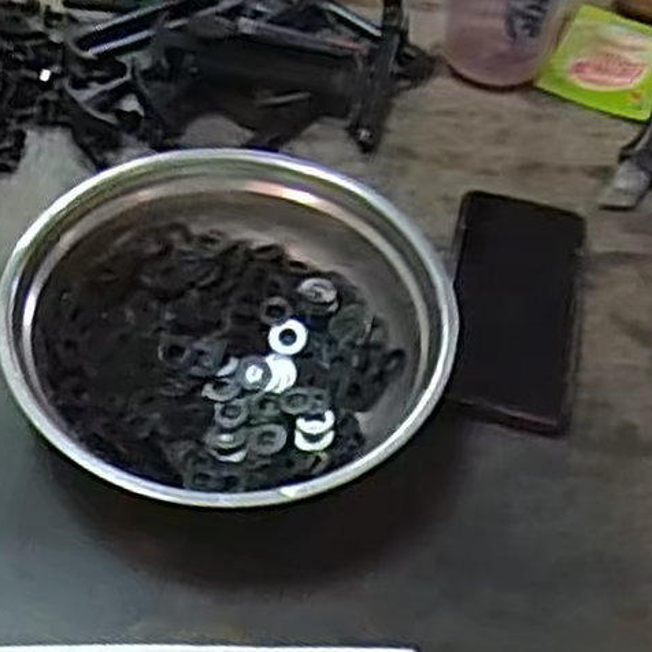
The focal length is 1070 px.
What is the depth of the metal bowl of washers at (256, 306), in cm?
54.7
